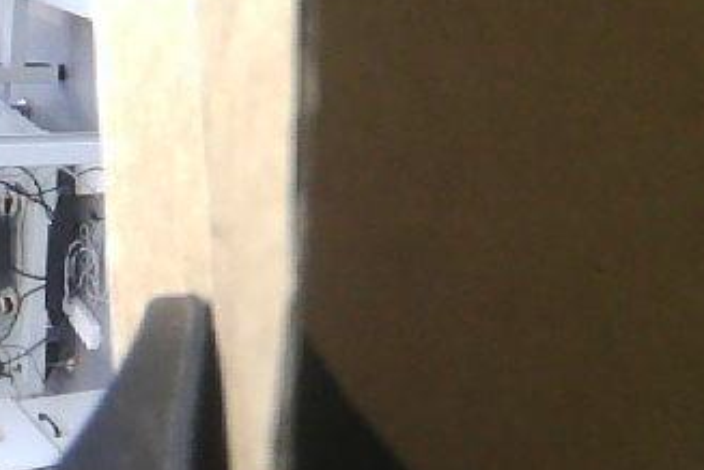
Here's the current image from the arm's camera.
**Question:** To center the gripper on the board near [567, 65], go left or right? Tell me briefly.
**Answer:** Horizontally, the board near [567, 65] is offset from the gripper to the right.

